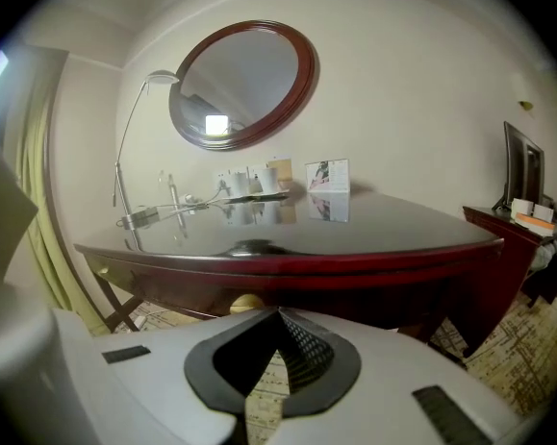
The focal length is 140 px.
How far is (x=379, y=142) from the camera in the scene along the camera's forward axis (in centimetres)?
50.7

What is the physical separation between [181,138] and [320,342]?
0.981m

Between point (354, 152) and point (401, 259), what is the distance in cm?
58.7

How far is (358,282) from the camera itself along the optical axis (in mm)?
103

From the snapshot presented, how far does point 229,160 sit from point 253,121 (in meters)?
0.208

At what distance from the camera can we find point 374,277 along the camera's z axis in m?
0.101

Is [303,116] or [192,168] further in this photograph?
[192,168]

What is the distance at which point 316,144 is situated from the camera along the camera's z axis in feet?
1.857

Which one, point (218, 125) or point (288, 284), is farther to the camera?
point (218, 125)

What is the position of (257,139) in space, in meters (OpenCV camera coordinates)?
(-0.092, -0.370, 0.602)

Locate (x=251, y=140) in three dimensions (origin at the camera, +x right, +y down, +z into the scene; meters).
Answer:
(-0.118, -0.367, 0.603)

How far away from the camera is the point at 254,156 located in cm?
62.8

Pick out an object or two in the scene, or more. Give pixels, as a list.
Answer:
- round brass knob (245, 302)

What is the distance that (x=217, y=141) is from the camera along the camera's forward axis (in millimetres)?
626

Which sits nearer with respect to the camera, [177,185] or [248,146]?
[248,146]

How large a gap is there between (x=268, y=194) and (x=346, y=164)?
28.4 cm

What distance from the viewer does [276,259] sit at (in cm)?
11.1

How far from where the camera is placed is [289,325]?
0.274ft
